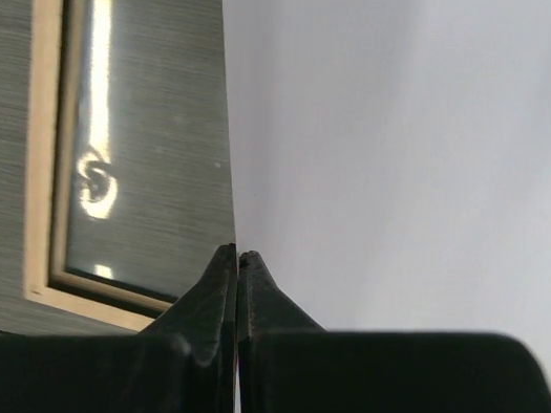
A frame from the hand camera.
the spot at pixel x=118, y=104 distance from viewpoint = 250 mm.
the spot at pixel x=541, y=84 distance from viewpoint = 233 mm.
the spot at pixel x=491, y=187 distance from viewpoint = 257 mm.
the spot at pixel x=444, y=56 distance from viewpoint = 228 mm.
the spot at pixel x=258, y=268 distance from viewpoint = 123 mm.
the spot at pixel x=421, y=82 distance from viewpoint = 234 mm.
